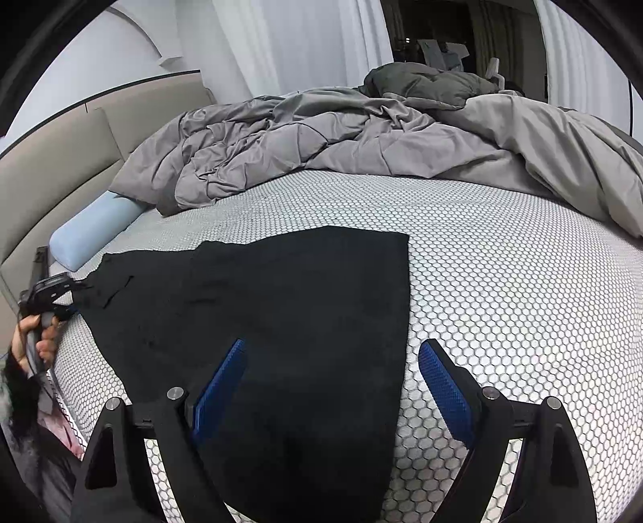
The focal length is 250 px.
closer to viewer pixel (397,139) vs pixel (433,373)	Pixel (433,373)
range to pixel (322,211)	42.7 cm
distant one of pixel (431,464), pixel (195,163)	Pixel (195,163)
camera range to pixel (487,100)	37.1 cm
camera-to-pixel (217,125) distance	73.5 cm
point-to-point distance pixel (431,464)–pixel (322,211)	39.7 cm
